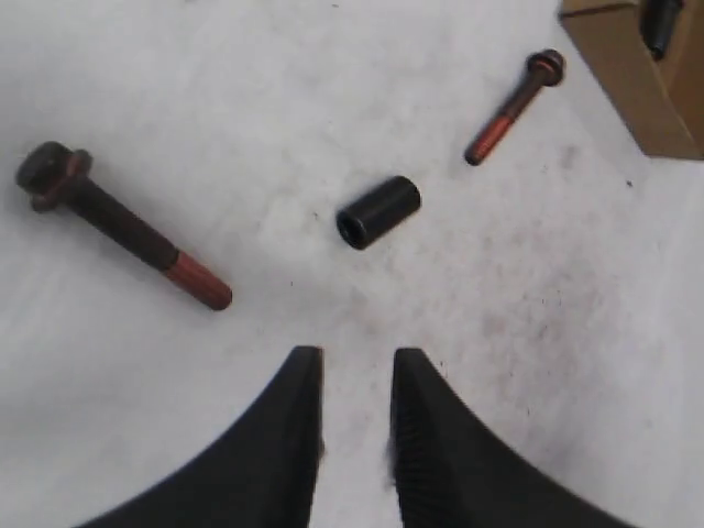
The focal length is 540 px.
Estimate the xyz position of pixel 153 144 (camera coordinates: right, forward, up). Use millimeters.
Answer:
(-62, 171, 30)

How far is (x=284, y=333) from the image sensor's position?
213 mm

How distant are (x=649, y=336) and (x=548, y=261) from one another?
0.173 meters

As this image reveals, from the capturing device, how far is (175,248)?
0.170 metres

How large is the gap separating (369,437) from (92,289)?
14.5 centimetres

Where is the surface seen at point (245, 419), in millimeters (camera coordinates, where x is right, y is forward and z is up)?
(-17, 84, -28)

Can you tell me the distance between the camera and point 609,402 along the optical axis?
0.410 meters

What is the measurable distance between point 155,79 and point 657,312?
420mm

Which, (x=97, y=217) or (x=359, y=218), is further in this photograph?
(x=359, y=218)

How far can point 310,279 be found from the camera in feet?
0.714

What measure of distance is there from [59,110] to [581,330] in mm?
330

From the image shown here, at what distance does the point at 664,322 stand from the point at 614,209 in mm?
148

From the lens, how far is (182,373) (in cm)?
18.9

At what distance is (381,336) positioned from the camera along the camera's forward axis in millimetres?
248

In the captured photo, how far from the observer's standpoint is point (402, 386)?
0.331 feet

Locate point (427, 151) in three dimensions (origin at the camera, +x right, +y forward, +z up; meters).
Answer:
(0.034, 0.248, 0.041)

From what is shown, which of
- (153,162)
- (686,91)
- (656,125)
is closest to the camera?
(153,162)

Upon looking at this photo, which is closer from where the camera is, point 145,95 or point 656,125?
point 145,95

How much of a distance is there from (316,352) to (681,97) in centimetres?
38.5

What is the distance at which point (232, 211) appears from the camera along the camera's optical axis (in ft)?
0.628

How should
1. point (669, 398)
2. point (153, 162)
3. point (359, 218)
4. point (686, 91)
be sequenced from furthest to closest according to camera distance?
point (669, 398) > point (686, 91) > point (359, 218) > point (153, 162)

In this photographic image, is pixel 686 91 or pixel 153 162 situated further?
pixel 686 91

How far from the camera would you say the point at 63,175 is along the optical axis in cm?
14.0
